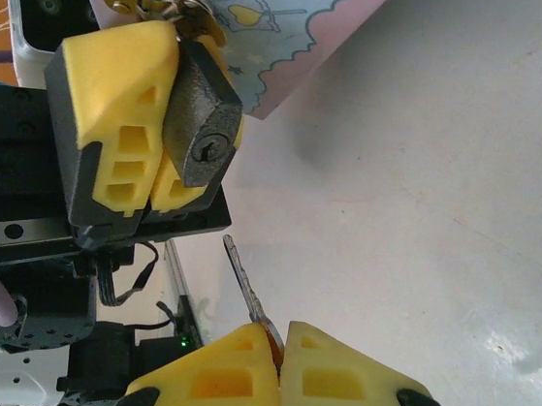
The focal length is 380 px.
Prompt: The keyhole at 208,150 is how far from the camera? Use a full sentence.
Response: The depth of the keyhole at 208,150 is 11.0 cm.

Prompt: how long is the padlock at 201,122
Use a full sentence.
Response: Measured end to end, the padlock at 201,122 is approximately 3.8 cm.

